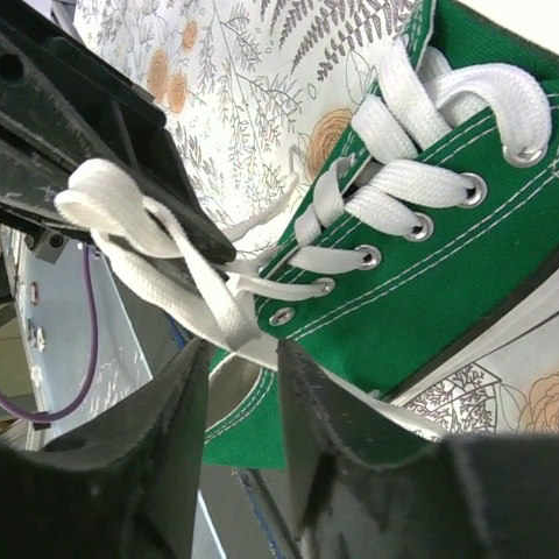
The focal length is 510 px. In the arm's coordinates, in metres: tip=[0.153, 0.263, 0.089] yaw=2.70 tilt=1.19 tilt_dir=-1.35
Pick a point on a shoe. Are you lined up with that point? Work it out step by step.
Shoe: pixel (532, 146)
Spot straight below the gripper: (246, 346)
Gap right in the picture ≈ 0.060 m
Gap up in the picture ≈ 0.053 m
Picture right, in the arm's axes = (cos(yaw), sin(yaw)) = (cos(2.70), sin(2.70)) = (-0.904, 0.427)
Picture up, in the arm's axes = (-sin(yaw), cos(yaw)) = (-0.427, -0.904)
Move = gap right × picture right + gap up × picture up = 0.060 × (-0.904, 0.427) + 0.053 × (-0.427, -0.904) = (-0.077, -0.022) m
Target = tip + move = (0.153, 0.263) + (-0.077, -0.022) = (0.076, 0.241) m
Length of the move = √((-0.077)² + (-0.022)²) = 0.080 m
Lined up (within 0.02 m)? 0.080 ≥ 0.02, so no
